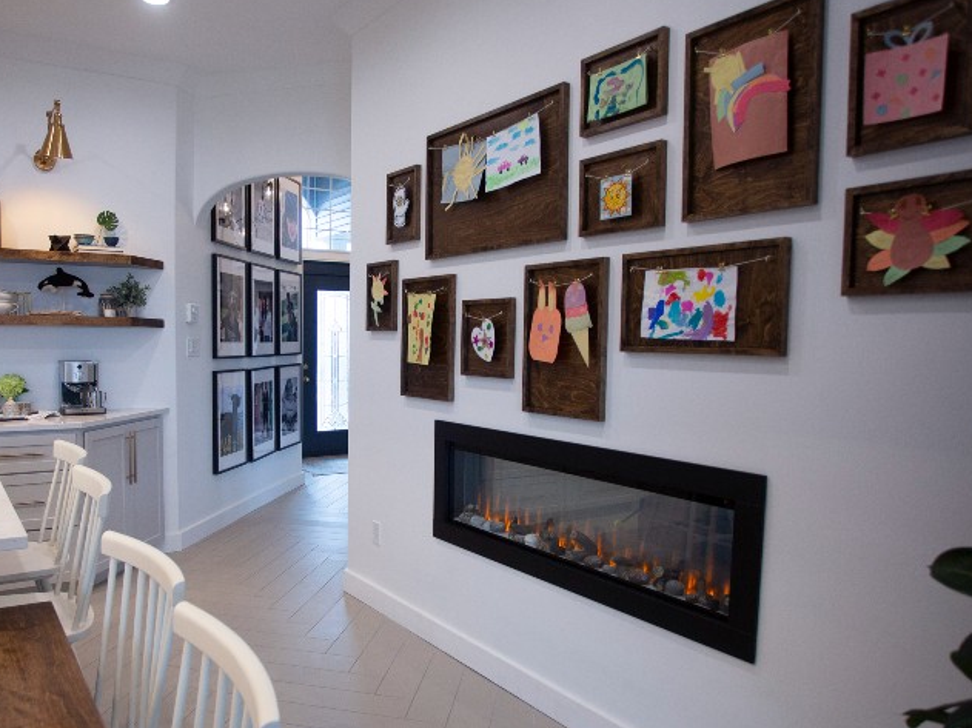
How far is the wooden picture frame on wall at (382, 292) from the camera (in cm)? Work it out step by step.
Endpoints: (382, 261), (382, 332)
True size ≈ 33.3 cm
Size in pixels = 332 − 261 = 71 px
Focal length ≈ 740 px
Distance = focal length × true size / size in pixels = 740 × 33.3 / 71 = 347.1 cm
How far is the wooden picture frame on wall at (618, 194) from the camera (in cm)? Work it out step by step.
Endpoints: (622, 149), (621, 232)
True size ≈ 26.0 cm
Size in pixels = √((622 − 621)² + (232 − 149)²) = 83 px
Distance = focal length × true size / size in pixels = 740 × 26.0 / 83 = 231.8 cm
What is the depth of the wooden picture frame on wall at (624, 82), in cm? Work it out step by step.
Endpoints: (666, 27), (581, 136)
True size ≈ 43.0 cm
Size in pixels = √((666 − 581)² + (136 − 27)²) = 138 px
Distance = focal length × true size / size in pixels = 740 × 43.0 / 138 = 230.6 cm
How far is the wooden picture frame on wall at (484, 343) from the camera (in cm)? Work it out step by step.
Endpoints: (487, 299), (487, 378)
True size ≈ 30.7 cm
Size in pixels = 378 − 299 = 79 px
Distance = focal length × true size / size in pixels = 740 × 30.7 / 79 = 287.6 cm
